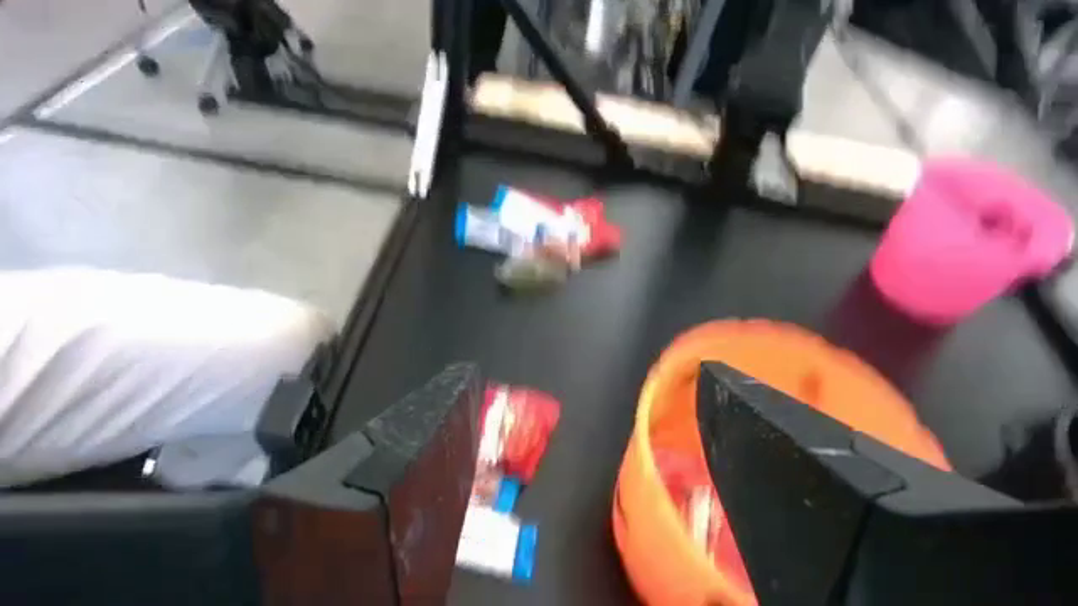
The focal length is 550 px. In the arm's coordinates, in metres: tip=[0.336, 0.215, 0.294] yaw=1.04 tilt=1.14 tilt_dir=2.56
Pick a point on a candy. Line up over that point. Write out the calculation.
Candy: at (504, 440)
Spot straight below the gripper: below the picture
Error right in the picture: about -0.010 m
Error up in the picture: about 0.147 m
Picture right, in the arm's axes = (cos(yaw), sin(yaw)) = (cos(1.04), sin(1.04)) = (0.506, 0.862)
Picture up, in the arm's axes = (-sin(yaw), cos(yaw)) = (-0.862, 0.506)
Move = error right * picture right + error up * picture up = -0.010 * (0.506, 0.862) + 0.147 * (-0.862, 0.506) = (-0.132, 0.066) m
New position = tip + move = (0.336, 0.215) + (-0.132, 0.066) = (0.204, 0.281) m
Length of the move = sqrt((-0.132)^2 + 0.066^2) = 0.148 m
Already lined up (within 0.02 m)? 0.148 >= 0.02, so no
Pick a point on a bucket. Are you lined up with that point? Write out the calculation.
Bucket: at (645, 505)
Spot straight below the gripper: below the picture
Error right in the picture: about 0.066 m
Error up in the picture: about 0.065 m
Picture right, in the arm's axes = (cos(yaw), sin(yaw)) = (cos(1.04), sin(1.04)) = (0.506, 0.862)
Picture up, in the arm's axes = (-sin(yaw), cos(yaw)) = (-0.862, 0.506)
Move = error right * picture right + error up * picture up = 0.066 * (0.506, 0.862) + 0.065 * (-0.862, 0.506) = (-0.023, 0.090) m
New position = tip + move = (0.336, 0.215) + (-0.023, 0.090) = (0.313, 0.305) m
Length of the move = sqrt((-0.023)^2 + 0.090^2) = 0.093 m
Lined up (within 0.02 m)? 0.093 >= 0.02, so no
